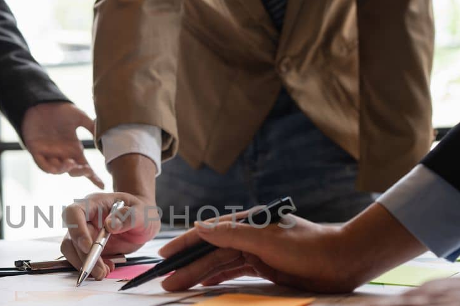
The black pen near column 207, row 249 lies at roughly 76.8 cm from the camera.
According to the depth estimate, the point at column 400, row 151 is 107.7 cm from the camera.
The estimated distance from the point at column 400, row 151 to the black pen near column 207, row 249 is 38.3 cm.
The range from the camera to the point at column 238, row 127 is 118.3 cm.
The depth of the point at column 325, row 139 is 117.5 cm.
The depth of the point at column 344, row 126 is 116.2 cm.
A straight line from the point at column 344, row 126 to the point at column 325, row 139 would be 2.6 cm long.
